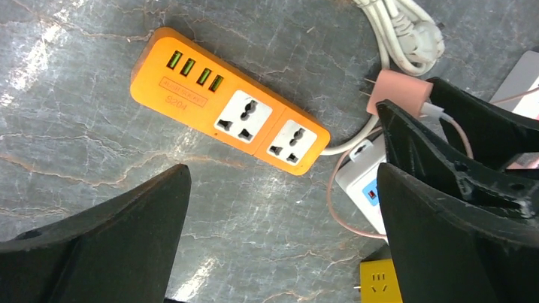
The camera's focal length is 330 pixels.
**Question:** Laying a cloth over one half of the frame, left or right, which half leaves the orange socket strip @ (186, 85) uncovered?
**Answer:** right

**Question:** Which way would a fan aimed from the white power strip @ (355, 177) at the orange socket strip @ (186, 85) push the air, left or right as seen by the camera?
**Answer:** left

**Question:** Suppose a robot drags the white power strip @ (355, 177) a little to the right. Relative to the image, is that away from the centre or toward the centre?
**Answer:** away from the centre

